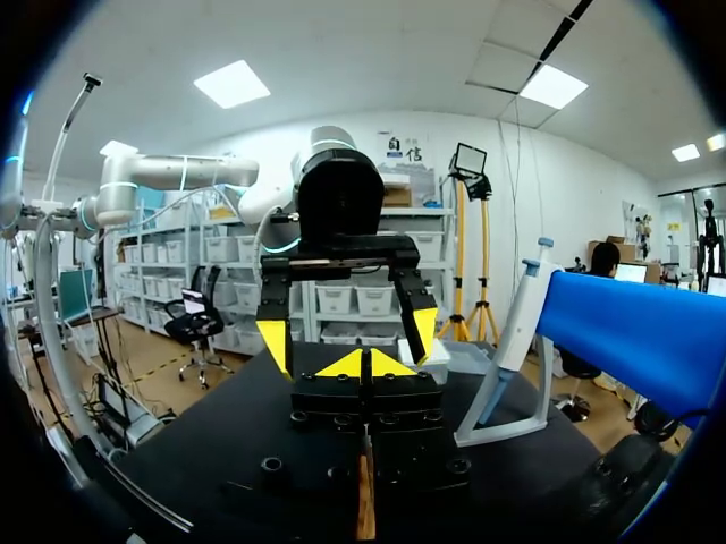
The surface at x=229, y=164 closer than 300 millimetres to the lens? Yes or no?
no
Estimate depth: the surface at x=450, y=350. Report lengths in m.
0.577 metres
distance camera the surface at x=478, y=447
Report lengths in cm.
24.9 centimetres
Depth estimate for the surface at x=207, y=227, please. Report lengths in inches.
91.8 inches
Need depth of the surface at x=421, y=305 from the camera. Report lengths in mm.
167 millimetres
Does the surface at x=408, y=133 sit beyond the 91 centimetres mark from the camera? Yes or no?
yes
